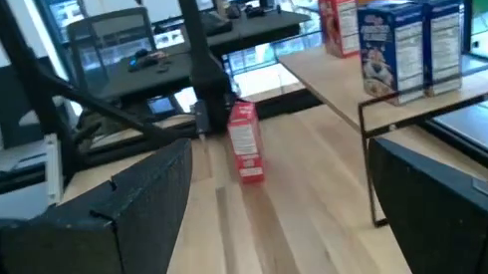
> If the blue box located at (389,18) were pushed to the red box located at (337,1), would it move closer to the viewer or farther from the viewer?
farther
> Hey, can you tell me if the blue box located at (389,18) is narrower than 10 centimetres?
yes
